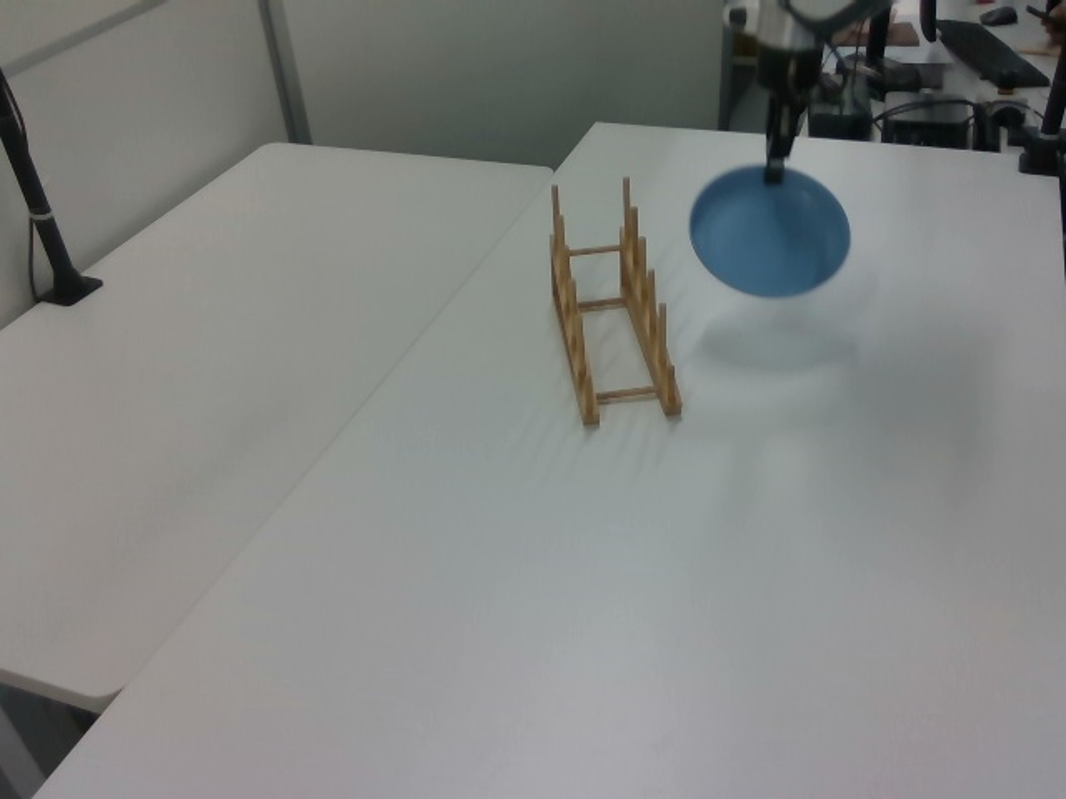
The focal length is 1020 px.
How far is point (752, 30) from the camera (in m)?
1.187
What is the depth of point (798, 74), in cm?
118.0
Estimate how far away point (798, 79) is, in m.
1.184
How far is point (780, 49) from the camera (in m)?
1.173
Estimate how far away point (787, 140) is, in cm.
120.9
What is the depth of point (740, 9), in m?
1.194
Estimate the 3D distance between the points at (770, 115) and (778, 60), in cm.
7.4
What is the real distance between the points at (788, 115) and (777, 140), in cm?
3.2
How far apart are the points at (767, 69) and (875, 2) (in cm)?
21.1
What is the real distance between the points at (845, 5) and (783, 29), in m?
0.151
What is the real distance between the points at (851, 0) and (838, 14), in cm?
1.9
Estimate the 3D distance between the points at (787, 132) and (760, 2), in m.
0.149
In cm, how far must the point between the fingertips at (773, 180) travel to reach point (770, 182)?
1.0
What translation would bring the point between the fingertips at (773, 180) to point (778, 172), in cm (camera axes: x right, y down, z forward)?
0.0, -0.5, -2.5
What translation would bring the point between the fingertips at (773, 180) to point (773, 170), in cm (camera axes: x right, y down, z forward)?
-0.6, -0.7, -2.5
